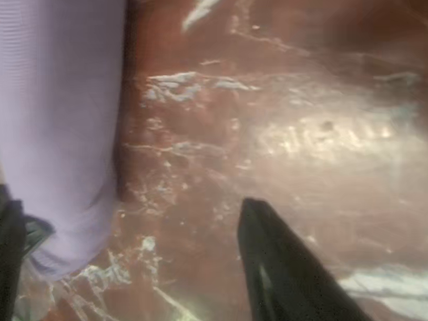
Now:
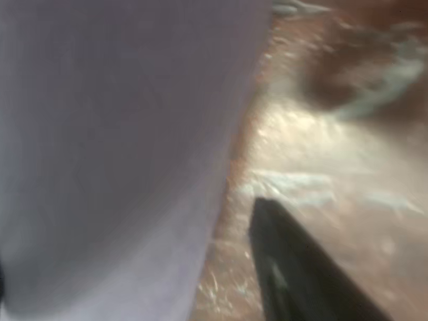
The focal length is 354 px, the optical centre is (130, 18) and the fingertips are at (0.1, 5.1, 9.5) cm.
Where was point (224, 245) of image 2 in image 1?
[144, 148]
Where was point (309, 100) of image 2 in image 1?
[175, 11]
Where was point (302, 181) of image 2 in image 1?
[180, 80]
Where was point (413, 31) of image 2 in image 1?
out of view
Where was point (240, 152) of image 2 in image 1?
[143, 61]
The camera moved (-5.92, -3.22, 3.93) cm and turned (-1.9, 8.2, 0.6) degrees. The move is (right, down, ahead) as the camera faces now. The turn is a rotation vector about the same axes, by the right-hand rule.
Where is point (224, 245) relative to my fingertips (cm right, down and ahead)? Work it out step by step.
Same point in image 1: (144, 148)
Lens distortion: small
Without the rotation = (144, 148) rotated by (1.9, -8.2, -0.6) degrees = (95, 135)
Parallax in x = 95 − 224 = -129 px
Pixels from centre = 95 − 130 = -35 px
Depth = (focal length × move right − pixels from centre × move ahead) ÷ parallax = (354 × (-5.92) − (-35) × 3.93) ÷ (-129) = (-2095.68 − (-137.55)) ÷ (-129) = -1958.13 ÷ (-129) = 15.2 cm
Right of the camera ≈ 4.0 cm
Down from the camera ≈ 9.1 cm
From the fingertips = (right, down, depth) − fingertips = (4.0, 9.1, 15.2) − (0.1, 5.1, 9.5) = (3.9, 4.0, 5.7) cm
If I closed now, would that point be between the fingertips? no
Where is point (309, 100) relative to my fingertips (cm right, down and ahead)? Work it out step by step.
Same point in image 1: (175, 11)
Lens distortion: small
Without the rotation = (175, 11) rotated by (1.9, -8.2, -0.6) degrees = (124, -1)
Parallax in x = 124 − 309 = -185 px
Pixels from centre = 124 − 130 = -6 px
Depth = (focal length × move right − pixels from centre × move ahead) ÷ parallax = (354 × (-5.92) − (-6) × 3.93) ÷ (-185) = (-2095.68 − (-23.58)) ÷ (-185) = -2072.1 ÷ (-185) = 11.2 cm
Right of the camera ≈ 5.7 cm
Down from the camera ≈ 2.4 cm
From the fingertips = (right, down, depth) − fingertips = (5.7, 2.4, 11.2) − (0.1, 5.1, 9.5) = (5.6, -2.7, 1.7) cm
If I closed now, would that point be between the fingertips? no
